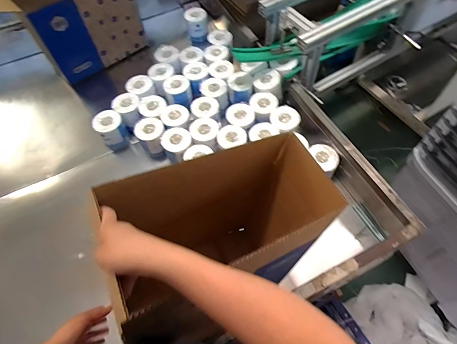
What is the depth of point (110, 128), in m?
1.060
